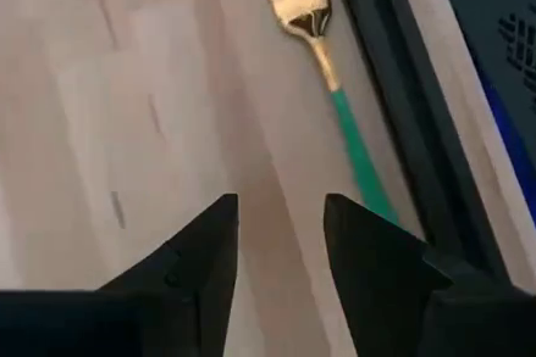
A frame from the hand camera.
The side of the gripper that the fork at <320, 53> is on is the right.
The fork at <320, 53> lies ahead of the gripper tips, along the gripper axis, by 3.2 inches.
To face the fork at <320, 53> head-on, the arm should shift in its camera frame up.
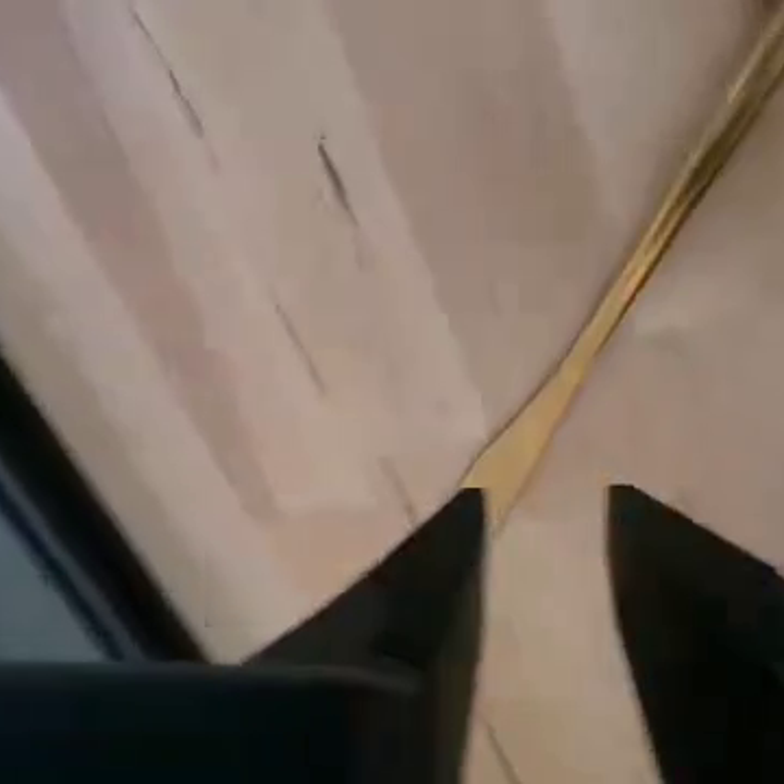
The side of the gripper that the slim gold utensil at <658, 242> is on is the right.
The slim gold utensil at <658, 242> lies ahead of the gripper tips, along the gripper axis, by 2.2 inches.
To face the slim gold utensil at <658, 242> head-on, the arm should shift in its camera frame up.
